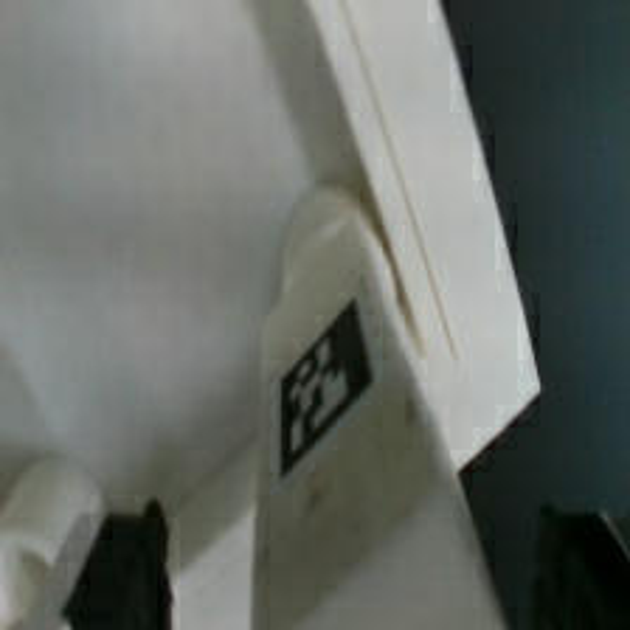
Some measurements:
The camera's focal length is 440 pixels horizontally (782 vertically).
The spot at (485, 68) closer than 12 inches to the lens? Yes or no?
Yes.
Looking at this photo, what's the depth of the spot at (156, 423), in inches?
6.3 inches.
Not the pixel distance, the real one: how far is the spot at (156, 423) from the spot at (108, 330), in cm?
2.5 centimeters.
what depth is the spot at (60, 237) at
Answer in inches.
5.7 inches.
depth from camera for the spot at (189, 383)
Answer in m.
0.158 meters.
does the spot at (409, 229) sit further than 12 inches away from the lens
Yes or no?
No.
